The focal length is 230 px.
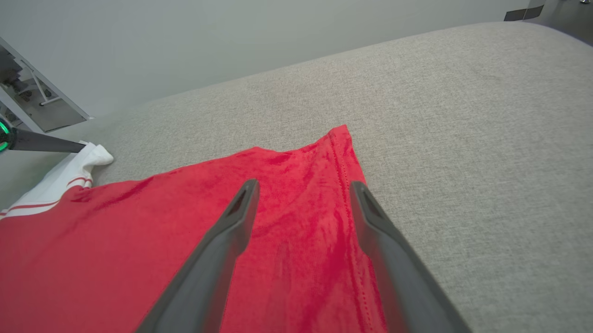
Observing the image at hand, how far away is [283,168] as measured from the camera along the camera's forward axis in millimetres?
186

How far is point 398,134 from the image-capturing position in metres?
0.189

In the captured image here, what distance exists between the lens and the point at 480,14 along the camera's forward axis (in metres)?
0.414

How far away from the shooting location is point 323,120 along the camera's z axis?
22.2cm

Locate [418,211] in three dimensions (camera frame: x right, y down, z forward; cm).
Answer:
(7.9, 3.0, 14.6)

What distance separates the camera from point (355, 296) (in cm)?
11.8

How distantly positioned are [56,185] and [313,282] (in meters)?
0.322

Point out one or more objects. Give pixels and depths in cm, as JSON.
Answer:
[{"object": "red hem", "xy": [343, 185], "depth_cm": 16.1}, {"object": "pale wall", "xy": [231, 37], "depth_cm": 49.2}]

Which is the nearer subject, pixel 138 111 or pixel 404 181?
pixel 404 181

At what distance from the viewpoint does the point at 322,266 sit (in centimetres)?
13.6

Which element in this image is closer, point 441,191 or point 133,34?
point 441,191

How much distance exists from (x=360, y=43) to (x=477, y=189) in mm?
427

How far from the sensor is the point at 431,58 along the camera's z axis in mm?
253

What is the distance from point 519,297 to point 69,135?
583 millimetres

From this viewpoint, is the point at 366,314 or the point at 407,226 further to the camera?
the point at 407,226

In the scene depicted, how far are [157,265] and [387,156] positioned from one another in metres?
0.192

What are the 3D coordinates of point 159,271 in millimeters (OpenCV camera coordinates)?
(-99, 77, 163)

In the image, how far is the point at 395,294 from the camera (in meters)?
0.063
